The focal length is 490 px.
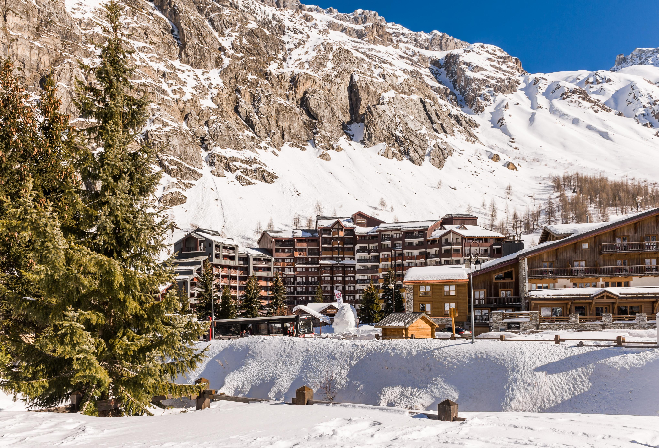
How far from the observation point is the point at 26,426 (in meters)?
11.2

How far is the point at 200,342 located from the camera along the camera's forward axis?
123 feet

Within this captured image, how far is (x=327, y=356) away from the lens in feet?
98.8

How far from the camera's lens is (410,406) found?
2503 centimetres

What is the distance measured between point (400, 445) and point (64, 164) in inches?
597

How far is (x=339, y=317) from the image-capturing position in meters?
48.1

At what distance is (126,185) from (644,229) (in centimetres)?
4852

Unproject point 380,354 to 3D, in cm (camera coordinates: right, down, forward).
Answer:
(295, 764, 2847)

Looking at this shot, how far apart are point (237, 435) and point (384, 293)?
6248 centimetres

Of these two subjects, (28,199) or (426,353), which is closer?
(28,199)

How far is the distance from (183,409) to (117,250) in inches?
222

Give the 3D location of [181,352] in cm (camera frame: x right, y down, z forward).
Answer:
(-468, 406, 1541)

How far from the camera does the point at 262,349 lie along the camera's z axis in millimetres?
32750

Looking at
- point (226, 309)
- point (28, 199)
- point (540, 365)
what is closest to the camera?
point (28, 199)

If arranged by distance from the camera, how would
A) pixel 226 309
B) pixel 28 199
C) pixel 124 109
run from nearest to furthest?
pixel 28 199 → pixel 124 109 → pixel 226 309

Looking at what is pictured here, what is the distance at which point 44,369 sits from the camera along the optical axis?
14.6 metres

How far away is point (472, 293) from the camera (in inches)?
1131

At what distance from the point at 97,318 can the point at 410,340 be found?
19.1 m

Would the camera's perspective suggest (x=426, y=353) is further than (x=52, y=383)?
Yes

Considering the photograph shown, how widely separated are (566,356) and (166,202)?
20.5 m

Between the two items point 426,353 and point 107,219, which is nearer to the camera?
point 107,219

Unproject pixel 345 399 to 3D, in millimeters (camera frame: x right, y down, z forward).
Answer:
(898, 9837, 27359)

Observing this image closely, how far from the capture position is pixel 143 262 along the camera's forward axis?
1565cm
